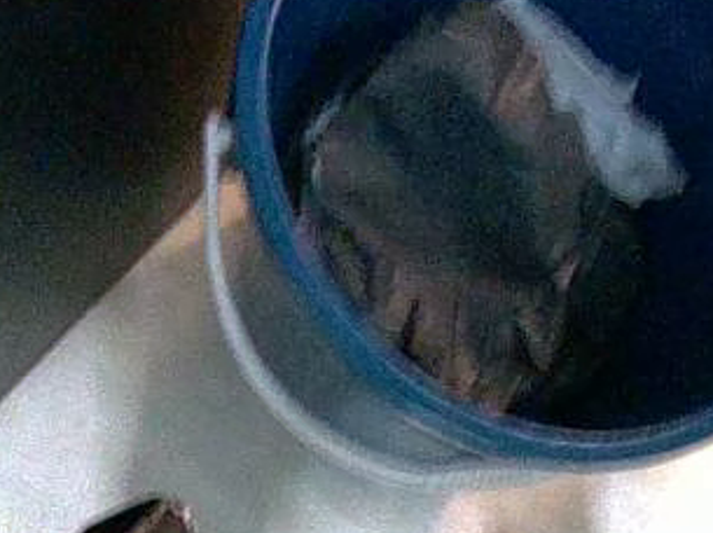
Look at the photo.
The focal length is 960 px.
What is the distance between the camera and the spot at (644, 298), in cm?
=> About 58.0 centimetres
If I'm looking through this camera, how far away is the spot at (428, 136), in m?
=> About 0.522 metres
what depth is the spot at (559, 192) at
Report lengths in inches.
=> About 21.1 inches
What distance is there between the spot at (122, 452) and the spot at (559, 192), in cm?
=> About 32.3 centimetres
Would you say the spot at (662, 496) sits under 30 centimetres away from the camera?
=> No
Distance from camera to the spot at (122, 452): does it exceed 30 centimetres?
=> Yes
